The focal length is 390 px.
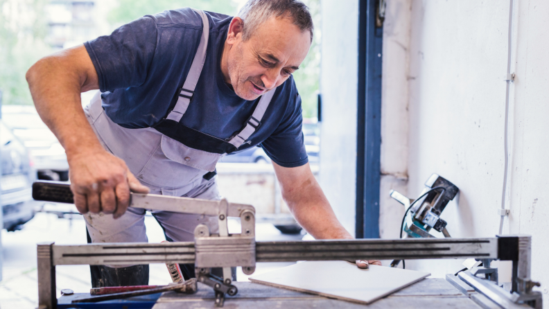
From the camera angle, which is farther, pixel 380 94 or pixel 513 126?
pixel 380 94

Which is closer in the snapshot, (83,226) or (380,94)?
(380,94)

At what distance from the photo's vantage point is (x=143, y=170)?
1325mm

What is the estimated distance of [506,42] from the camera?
1.14 meters

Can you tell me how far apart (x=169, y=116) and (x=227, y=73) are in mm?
223

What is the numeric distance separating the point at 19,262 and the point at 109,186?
3.10 m

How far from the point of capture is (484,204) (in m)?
1.28

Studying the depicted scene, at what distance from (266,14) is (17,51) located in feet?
37.6

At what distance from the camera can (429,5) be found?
173 cm

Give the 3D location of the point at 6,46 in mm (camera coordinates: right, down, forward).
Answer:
(-6864, -2779, 9867)

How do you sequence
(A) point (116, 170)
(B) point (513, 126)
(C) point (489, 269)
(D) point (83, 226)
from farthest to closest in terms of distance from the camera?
(D) point (83, 226) → (B) point (513, 126) → (C) point (489, 269) → (A) point (116, 170)

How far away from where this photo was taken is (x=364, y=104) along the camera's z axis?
203cm

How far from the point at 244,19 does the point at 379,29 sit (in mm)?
1045

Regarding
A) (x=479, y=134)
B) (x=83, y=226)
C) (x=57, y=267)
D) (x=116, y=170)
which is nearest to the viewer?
(x=116, y=170)

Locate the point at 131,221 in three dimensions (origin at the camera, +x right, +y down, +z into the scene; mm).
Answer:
(-513, 240, 1380)

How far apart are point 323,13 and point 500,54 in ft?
5.71

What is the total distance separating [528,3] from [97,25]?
45.9ft

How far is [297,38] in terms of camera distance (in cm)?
107

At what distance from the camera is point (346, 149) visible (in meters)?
2.23

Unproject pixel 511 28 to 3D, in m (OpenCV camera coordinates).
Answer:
(0.68, -0.36, 1.11)

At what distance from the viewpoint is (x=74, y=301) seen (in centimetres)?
82

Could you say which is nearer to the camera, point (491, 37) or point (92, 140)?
point (92, 140)

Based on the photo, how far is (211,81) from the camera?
1173 mm
